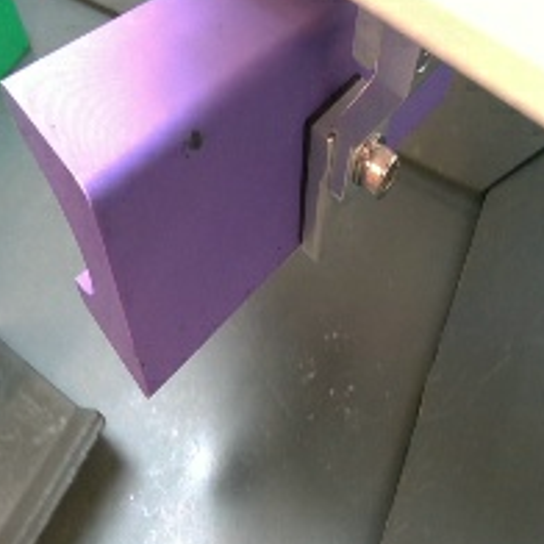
<question>From where the camera is, is the point at (492,317) the more distant one compared to the point at (115,248)?
Options: No | Yes</question>
<answer>Yes</answer>
<question>What's the distance to the point at (337,434) from the camera position?
Options: 0.151 m | 0.313 m | 0.217 m | 0.452 m</question>
<answer>0.217 m</answer>
<question>How far is the point at (531,409) from where the picture was taken?
Options: 0.177 m | 0.042 m | 0.086 m</question>
<answer>0.177 m</answer>
